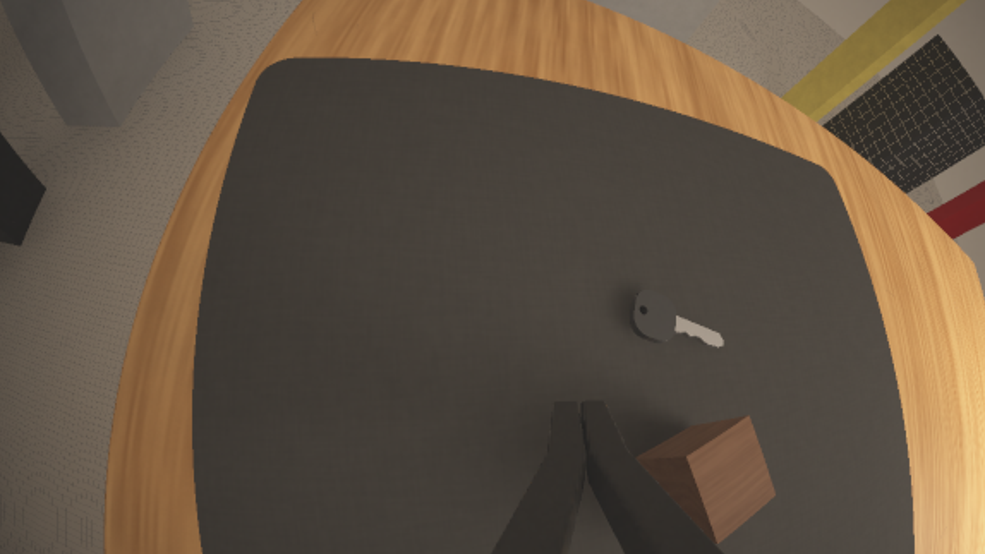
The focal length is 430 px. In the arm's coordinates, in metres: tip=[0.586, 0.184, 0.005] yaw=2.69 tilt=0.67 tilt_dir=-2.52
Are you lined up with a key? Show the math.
Key: at (666, 321)
Where the gripper would land if it went straight down: (542, 425)
Gap right in the picture ≈ 0.054 m
Gap up in the picture ≈ 0.043 m
Picture right, in the arm's axes = (cos(yaw), sin(yaw)) = (cos(2.69), sin(2.69)) = (-0.900, 0.436)
Picture up, in the arm's axes = (-sin(yaw), cos(yaw)) = (-0.436, -0.900)
Move = gap right × picture right + gap up × picture up = 0.054 × (-0.900, 0.436) + 0.043 × (-0.436, -0.900) = (-0.067, -0.015) m
Goal = tip + move = (0.586, 0.184) + (-0.067, -0.015) = (0.519, 0.169) m
Distance to move = √((-0.067)² + (-0.015)²) = 0.069 m
Lined up (within 0.02 m)? 0.069 ≥ 0.02, so no
